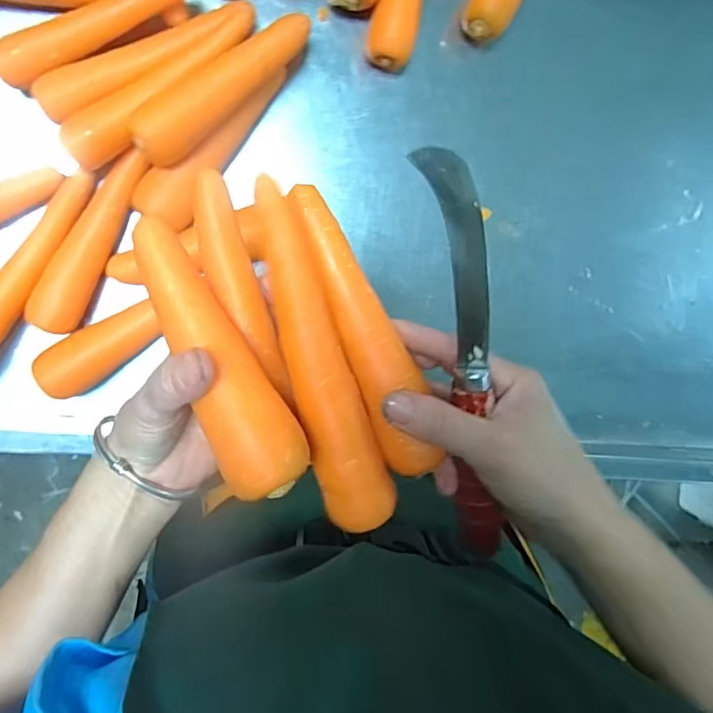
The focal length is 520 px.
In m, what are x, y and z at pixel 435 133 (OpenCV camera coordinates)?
(0.069, -0.203, 0.463)

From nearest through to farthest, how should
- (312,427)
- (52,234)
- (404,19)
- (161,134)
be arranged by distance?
(312,427)
(161,134)
(52,234)
(404,19)

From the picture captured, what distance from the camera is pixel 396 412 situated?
0.26 meters

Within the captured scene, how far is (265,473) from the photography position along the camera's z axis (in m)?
0.23

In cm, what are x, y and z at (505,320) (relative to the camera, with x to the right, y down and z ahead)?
(13.6, -3.7, 51.4)

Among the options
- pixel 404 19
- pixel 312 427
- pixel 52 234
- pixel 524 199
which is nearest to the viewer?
pixel 312 427

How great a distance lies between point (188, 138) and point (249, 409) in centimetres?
22.5

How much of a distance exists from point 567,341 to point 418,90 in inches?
10.81

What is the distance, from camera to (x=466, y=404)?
0.900 ft

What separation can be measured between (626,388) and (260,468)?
1.472 feet

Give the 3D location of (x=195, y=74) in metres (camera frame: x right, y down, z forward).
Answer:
(-0.119, -0.209, 0.350)

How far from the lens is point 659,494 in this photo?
1.43 metres

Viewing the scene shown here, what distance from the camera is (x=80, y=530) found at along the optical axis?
267 mm

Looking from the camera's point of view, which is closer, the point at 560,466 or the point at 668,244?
the point at 560,466

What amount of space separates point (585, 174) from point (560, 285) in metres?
0.11

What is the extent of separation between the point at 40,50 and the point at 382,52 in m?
0.27

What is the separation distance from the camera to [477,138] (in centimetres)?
47.5

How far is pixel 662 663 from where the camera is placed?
0.28m

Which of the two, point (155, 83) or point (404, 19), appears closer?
point (155, 83)

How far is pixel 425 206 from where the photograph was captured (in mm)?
474

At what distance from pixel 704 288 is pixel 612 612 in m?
0.40

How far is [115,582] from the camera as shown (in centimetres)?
27.8

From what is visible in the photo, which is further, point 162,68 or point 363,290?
point 162,68
